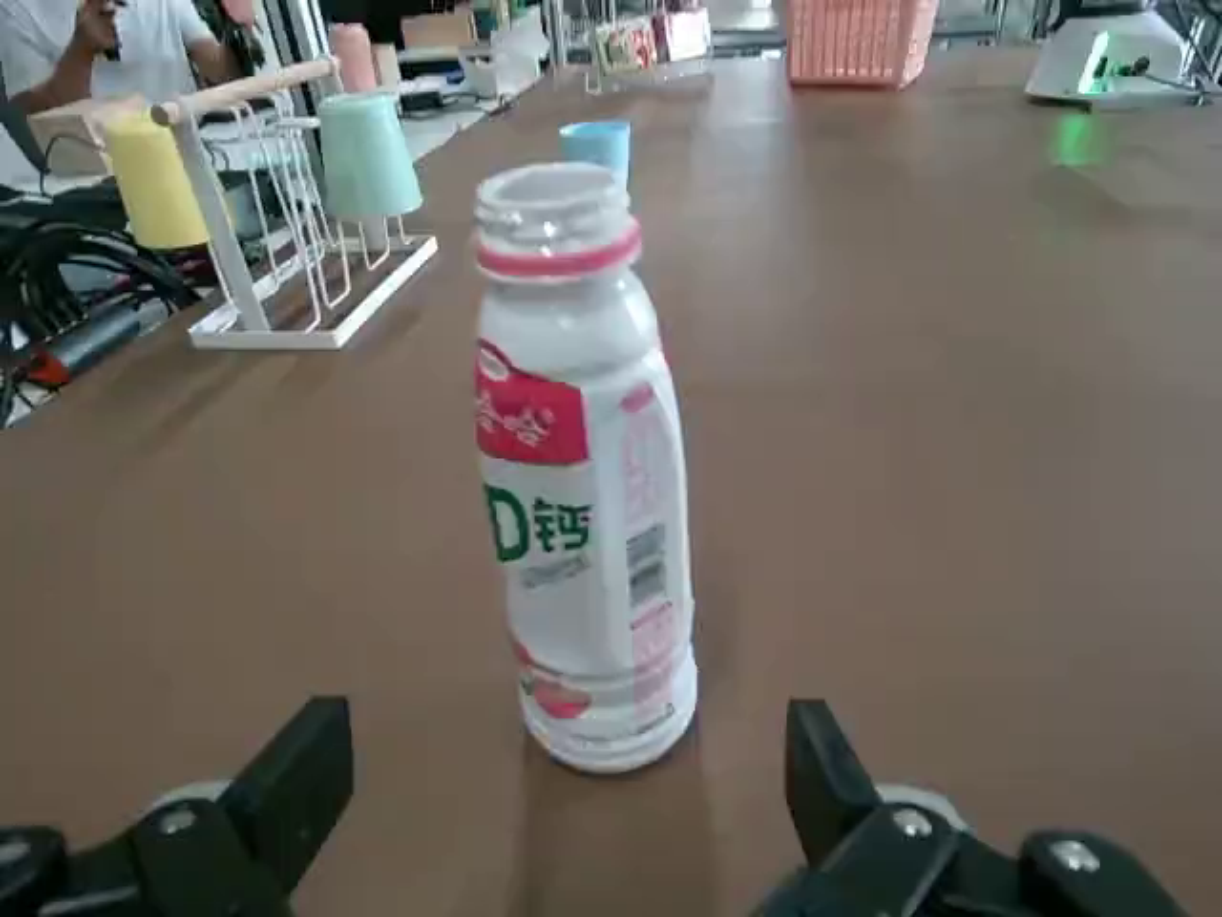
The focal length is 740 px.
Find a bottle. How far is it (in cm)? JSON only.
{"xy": [575, 478], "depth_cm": 19.6}
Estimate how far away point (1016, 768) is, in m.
0.26
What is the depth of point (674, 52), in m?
1.55
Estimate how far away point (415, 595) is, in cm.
34.8
